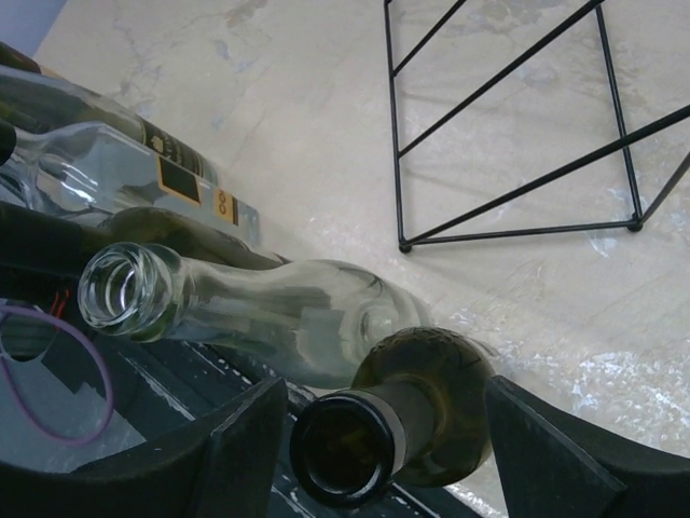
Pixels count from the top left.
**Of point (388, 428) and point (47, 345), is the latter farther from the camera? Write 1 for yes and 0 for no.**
1

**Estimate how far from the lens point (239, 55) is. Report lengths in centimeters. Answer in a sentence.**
The camera is 55.1 cm from point (239, 55).

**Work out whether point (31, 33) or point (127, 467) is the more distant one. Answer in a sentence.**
My answer is point (31, 33).

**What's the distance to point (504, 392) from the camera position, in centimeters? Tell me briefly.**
Depth: 11.6 cm.

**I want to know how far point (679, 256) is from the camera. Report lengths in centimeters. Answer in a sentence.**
I'd say 34.4 cm.

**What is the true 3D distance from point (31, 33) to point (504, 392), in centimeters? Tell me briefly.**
Looks like 81.7 cm.

